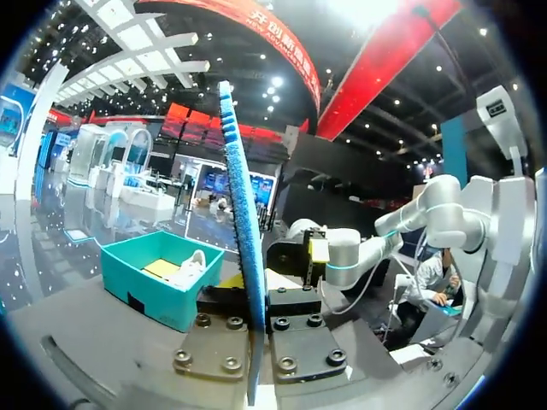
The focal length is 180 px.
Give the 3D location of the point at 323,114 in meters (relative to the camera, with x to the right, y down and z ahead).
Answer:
(1.820, -2.854, 5.126)

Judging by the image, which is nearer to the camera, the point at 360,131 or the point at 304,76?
the point at 304,76

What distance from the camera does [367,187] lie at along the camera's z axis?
256.3cm

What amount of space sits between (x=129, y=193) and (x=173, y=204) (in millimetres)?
1616

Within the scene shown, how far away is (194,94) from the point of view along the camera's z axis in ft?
18.929

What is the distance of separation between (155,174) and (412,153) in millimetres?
9871

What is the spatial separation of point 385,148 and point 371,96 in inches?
143.35

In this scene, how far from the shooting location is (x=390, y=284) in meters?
2.549

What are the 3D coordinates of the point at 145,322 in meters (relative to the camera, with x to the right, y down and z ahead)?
(-0.312, 0.307, 0.310)

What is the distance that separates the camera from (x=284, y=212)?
2.452m

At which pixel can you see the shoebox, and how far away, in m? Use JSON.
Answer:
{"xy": [144, 286], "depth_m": 0.332}

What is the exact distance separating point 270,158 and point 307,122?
195.3cm

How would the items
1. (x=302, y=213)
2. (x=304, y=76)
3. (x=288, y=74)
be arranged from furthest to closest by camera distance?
(x=288, y=74) > (x=304, y=76) > (x=302, y=213)

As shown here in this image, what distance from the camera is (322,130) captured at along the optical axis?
526.3 centimetres

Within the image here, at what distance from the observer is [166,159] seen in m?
6.076

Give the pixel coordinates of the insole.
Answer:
(244, 222)

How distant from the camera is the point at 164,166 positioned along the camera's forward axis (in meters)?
6.068

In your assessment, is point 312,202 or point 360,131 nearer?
point 312,202

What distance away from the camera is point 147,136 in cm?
541.0
